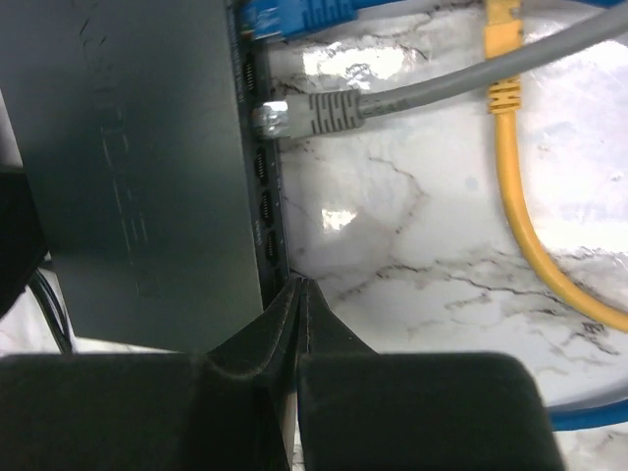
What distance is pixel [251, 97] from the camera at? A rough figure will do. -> roughly 5 in
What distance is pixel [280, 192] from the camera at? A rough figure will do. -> roughly 6 in
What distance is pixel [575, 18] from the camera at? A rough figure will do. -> roughly 4 in
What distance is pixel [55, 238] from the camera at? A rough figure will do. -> roughly 6 in
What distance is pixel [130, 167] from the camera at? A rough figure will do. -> roughly 5 in
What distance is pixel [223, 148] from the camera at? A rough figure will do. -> roughly 5 in
